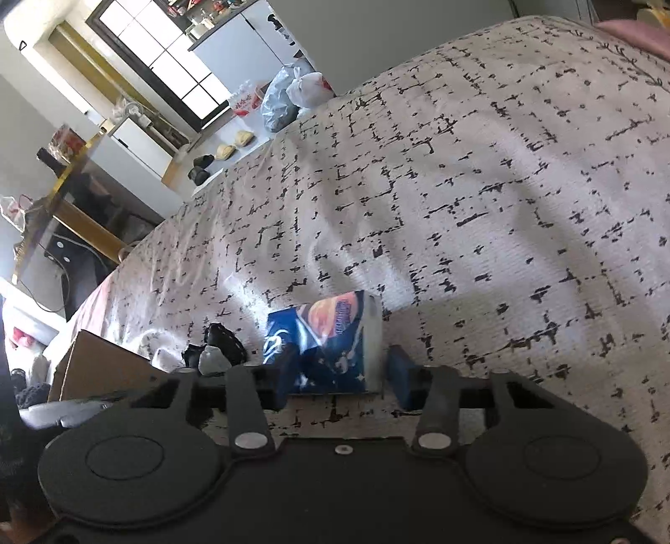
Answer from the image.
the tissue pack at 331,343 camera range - 14.1 cm
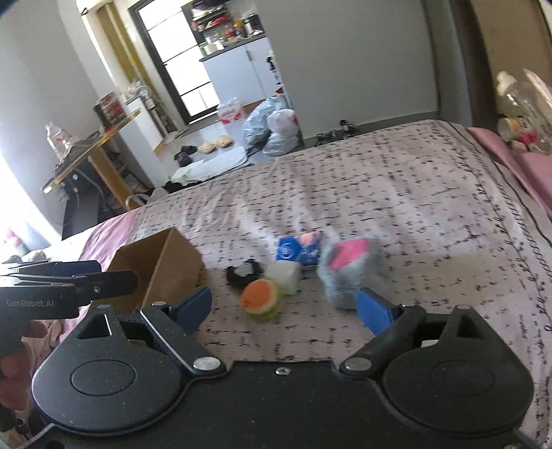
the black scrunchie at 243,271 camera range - 37.9 cm
